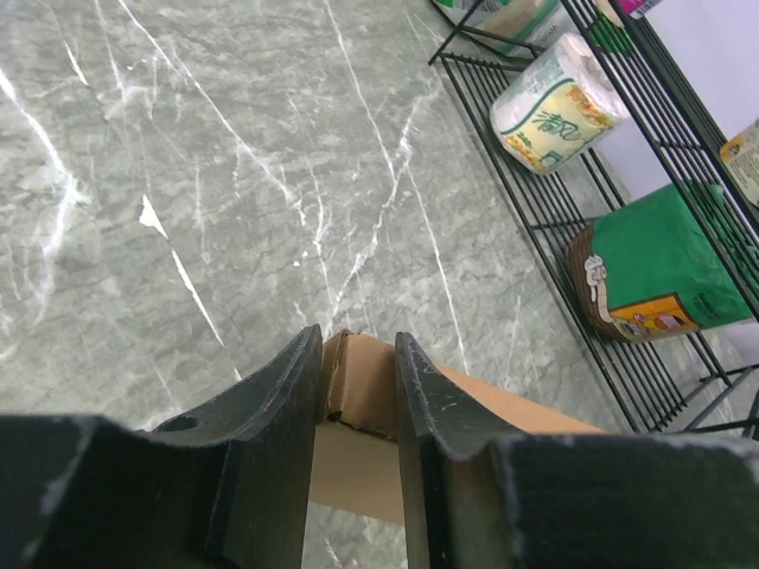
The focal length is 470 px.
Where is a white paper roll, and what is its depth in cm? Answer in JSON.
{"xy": [562, 103], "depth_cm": 41.8}
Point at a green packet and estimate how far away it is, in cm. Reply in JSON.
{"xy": [649, 275], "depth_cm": 37.3}
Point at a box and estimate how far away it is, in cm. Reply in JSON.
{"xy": [354, 473], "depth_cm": 18.1}
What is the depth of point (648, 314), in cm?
38.4
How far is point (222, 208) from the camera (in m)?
0.293
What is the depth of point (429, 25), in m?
0.534
